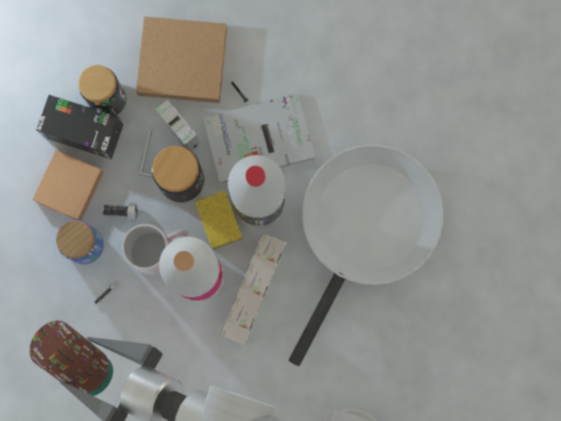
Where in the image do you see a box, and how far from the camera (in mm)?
(178, 125), 2024 mm

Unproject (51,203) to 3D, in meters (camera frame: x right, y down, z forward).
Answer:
(-0.392, -0.011, 2.059)

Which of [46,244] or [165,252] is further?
[46,244]

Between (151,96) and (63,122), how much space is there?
0.544 ft

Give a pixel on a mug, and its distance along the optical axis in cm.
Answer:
(147, 246), 207.8 cm

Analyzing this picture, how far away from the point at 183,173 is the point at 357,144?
12.87 inches

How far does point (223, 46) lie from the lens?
6.877 ft

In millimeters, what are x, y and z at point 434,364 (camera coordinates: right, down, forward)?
(263, 263, 2056)

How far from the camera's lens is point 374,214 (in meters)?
2.085

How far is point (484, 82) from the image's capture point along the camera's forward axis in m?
2.119

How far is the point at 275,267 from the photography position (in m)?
2.040

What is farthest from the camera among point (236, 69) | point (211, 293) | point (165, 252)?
point (236, 69)

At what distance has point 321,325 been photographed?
206.4cm

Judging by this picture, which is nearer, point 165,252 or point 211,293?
point 165,252

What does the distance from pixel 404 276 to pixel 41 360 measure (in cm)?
64.0

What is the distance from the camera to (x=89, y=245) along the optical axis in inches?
78.08

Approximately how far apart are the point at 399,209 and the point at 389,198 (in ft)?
0.081

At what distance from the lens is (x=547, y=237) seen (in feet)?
6.835

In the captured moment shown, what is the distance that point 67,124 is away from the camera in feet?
6.677
